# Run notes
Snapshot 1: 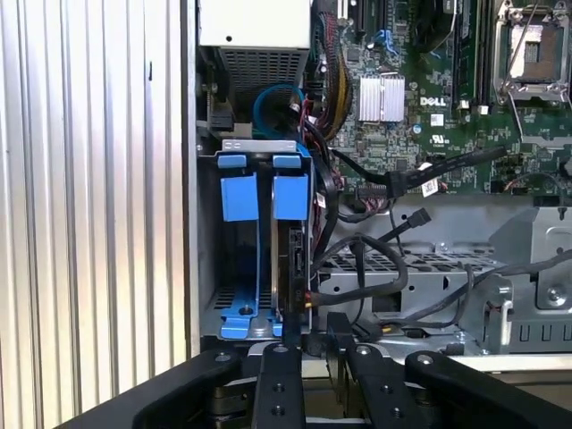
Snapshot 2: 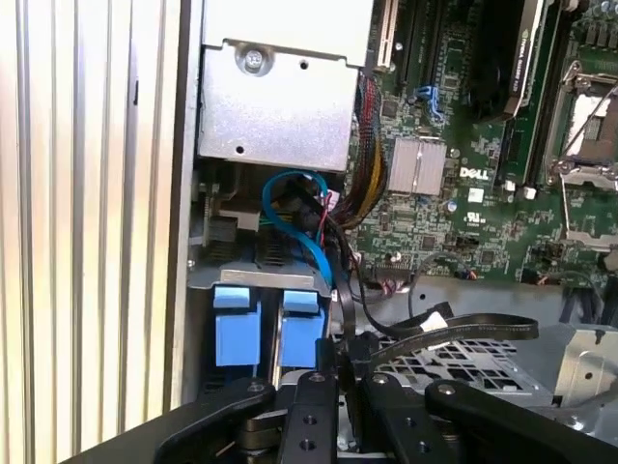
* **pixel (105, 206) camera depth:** 31.2 centimeters
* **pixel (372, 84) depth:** 22.9 centimeters
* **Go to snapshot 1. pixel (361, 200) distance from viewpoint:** 34.9 centimeters
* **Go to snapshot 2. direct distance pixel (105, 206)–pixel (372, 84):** 23.2 centimeters
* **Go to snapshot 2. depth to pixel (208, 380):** 28.7 centimeters
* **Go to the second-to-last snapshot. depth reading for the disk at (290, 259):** 22.2 centimeters
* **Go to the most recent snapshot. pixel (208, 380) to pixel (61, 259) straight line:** 16.0 centimeters
